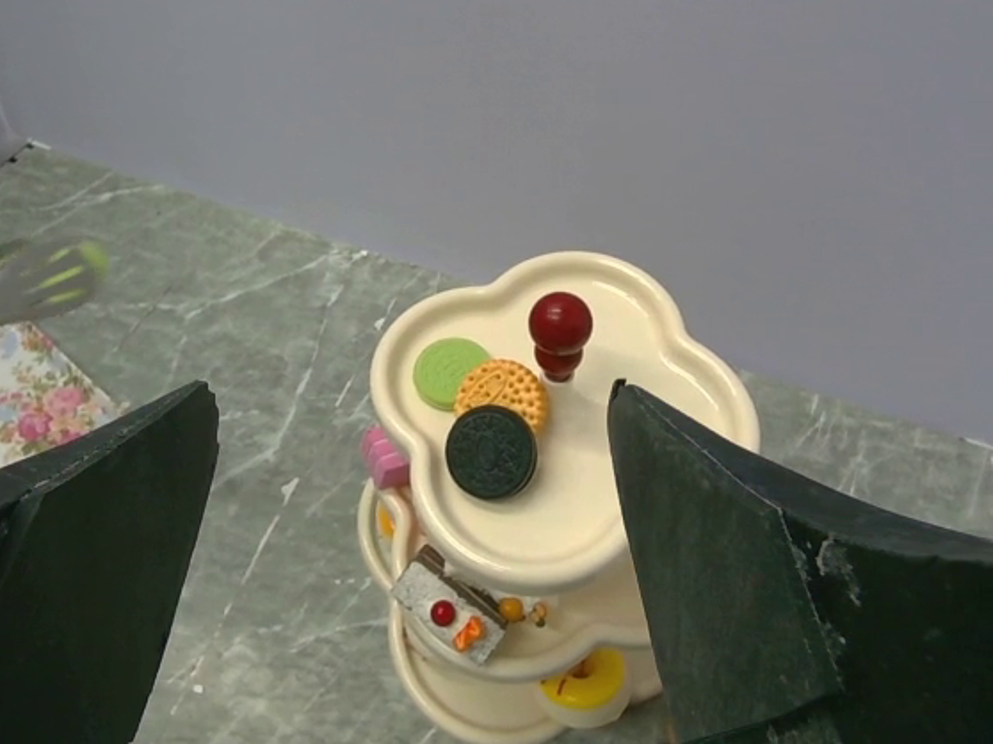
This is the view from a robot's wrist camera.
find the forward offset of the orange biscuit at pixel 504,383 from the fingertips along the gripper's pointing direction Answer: For the fingertips to be even with the orange biscuit at pixel 504,383, the arm must advance 12.0 cm.
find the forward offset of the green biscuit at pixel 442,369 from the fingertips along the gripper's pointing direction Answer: For the fingertips to be even with the green biscuit at pixel 442,369, the arm must advance 14.4 cm.
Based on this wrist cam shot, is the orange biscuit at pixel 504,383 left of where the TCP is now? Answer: No
